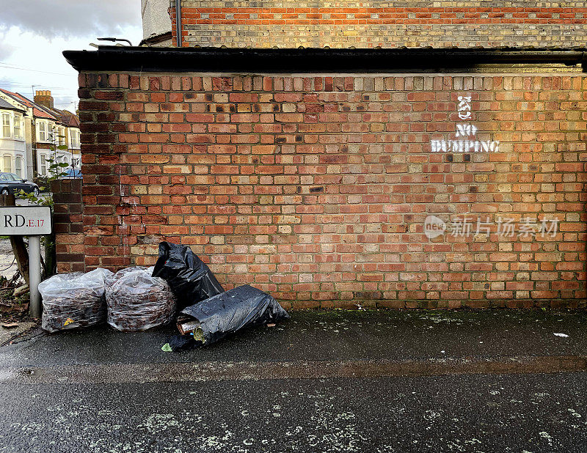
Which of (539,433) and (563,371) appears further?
(563,371)

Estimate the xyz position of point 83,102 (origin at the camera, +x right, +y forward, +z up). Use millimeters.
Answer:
(-2112, 4387, 1250)

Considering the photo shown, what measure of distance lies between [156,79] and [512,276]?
432cm

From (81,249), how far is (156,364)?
74.9 inches

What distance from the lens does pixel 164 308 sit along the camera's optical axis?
4094mm

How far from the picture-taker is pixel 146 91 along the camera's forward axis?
176 inches

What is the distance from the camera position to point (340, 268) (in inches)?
185

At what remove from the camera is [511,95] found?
4617 millimetres

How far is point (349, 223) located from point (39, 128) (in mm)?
46145

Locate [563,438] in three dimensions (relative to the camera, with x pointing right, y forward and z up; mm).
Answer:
(1490, 2406, -1171)

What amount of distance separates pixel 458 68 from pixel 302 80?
5.45 ft

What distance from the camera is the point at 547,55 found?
4.50 meters

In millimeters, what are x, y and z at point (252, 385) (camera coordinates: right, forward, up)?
(-286, 3062, -1114)

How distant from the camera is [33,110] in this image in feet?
137

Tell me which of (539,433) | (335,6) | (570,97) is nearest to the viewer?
(539,433)

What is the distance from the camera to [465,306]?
4.76 m

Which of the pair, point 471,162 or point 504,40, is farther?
point 504,40

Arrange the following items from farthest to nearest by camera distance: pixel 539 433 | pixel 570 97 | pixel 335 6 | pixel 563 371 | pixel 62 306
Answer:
pixel 335 6, pixel 570 97, pixel 62 306, pixel 563 371, pixel 539 433

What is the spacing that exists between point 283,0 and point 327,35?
889 mm

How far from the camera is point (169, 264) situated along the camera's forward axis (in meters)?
4.05

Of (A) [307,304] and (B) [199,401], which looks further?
(A) [307,304]

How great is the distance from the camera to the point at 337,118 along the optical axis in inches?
180

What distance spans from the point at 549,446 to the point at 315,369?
155cm
